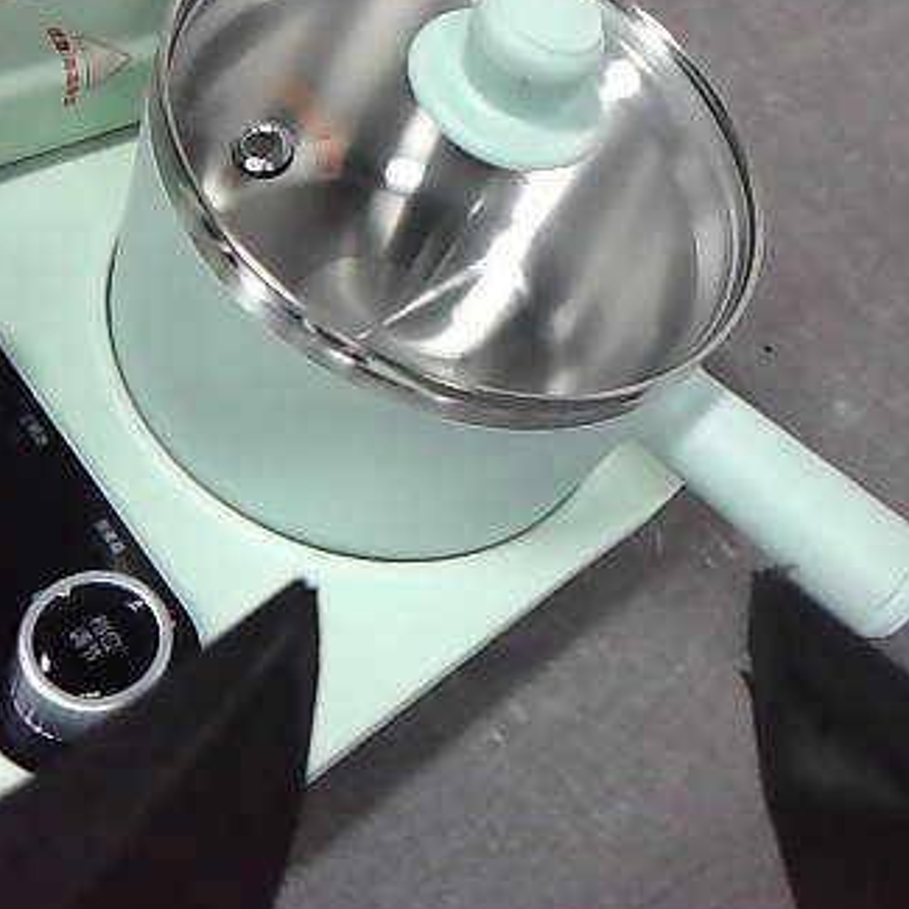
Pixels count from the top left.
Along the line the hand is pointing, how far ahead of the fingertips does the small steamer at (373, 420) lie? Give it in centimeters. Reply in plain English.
Ignoring sideways offset, the small steamer at (373, 420) is ahead of the fingertips along the tool axis by 14.9 cm.
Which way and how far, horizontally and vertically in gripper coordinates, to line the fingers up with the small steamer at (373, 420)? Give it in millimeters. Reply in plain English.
The alignment correction needed for the small steamer at (373, 420) in the gripper frame is 36 mm left and 51 mm down.
